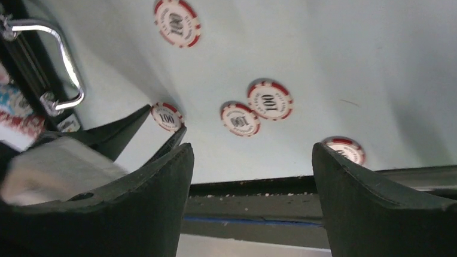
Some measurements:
**How far left/right must the TCP travel to sit in line with the red-and-white chip at pixel x=177, y=21? Report lengths in m. Round it. Answer in a sentence.**
The side-to-side move that centers the gripper on the red-and-white chip at pixel x=177, y=21 is 0.06 m to the left.

**Distance of the red-and-white chip at pixel x=177, y=21 from the lens? Report lengths in m. Round it. Answer in a sentence.**
From the viewpoint of this photo, the red-and-white chip at pixel x=177, y=21 is 0.20 m away.

**How should I move, left or right, to get my gripper in line with the silver handle at pixel x=18, y=25? Answer in a sentence.**
In this image, the silver handle at pixel x=18, y=25 sits on the gripper's left.

**How deep is the silver handle at pixel x=18, y=25 relative to the fingertips, in the gripper's pointing direction? Report lengths in m. Round it. Answer in a sentence.**
The forward distance from the fingertips along the gripper's pointing direction to the silver handle at pixel x=18, y=25 is 0.13 m.

